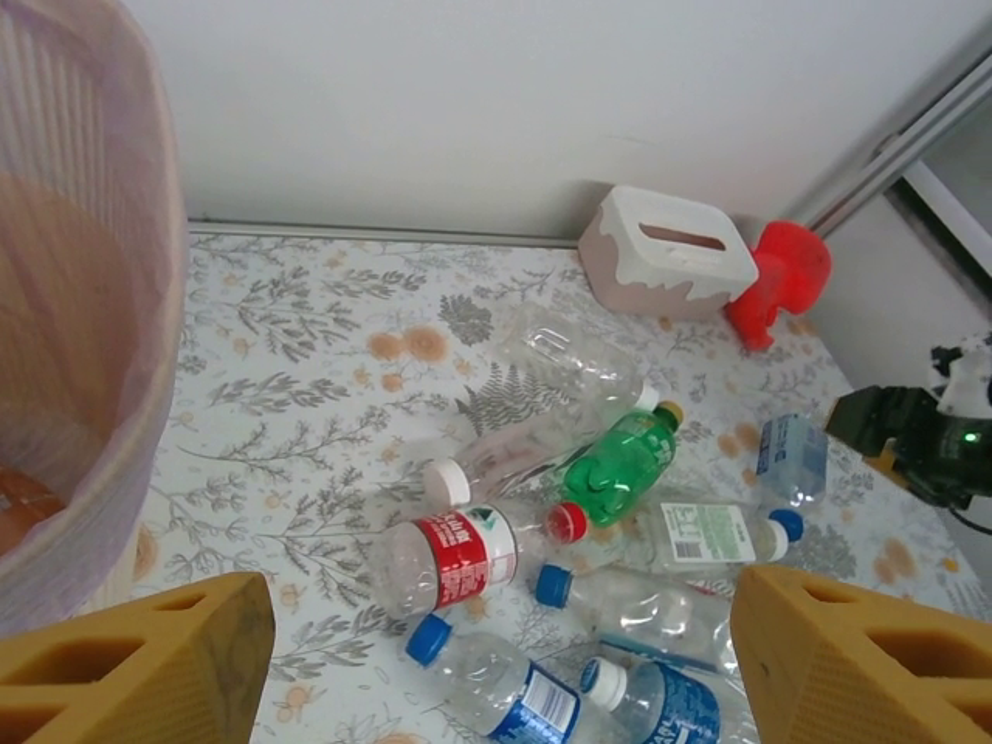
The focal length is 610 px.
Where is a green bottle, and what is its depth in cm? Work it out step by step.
Pixel: (622, 465)
Edges: (605, 436), (652, 483)
Size in pixels = √((652 - 605)² + (483 - 436)²) = 66 px
Physical size ≈ 5.7 cm
Depth = focal length × physical size / size in pixels = 610 × 5.7 / 66 = 52.7 cm
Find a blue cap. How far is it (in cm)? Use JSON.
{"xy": [431, 634], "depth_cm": 39.3}
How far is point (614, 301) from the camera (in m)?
0.695
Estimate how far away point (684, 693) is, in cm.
42.1
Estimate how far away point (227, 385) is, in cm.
47.1
